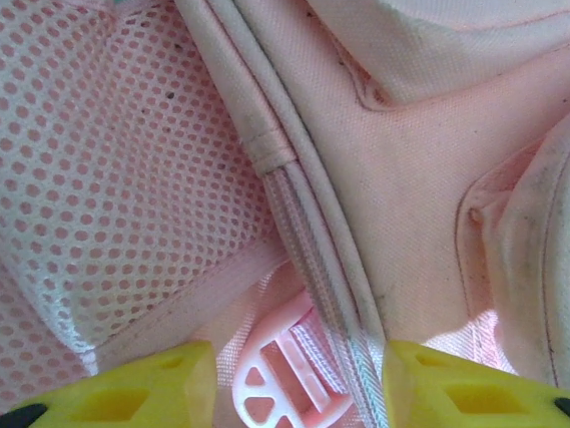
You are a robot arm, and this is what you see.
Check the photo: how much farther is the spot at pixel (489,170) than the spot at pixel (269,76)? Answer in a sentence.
The spot at pixel (489,170) is 2.3 cm farther back.

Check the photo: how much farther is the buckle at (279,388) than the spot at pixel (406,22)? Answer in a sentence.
The buckle at (279,388) is 2.3 cm farther back.

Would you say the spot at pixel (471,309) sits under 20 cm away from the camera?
yes

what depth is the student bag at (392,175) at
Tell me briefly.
Roughly 9.1 cm from the viewpoint.

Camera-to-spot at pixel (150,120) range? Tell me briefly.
Approximately 8.6 cm.

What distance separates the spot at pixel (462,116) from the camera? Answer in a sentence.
The depth is 9.9 cm.

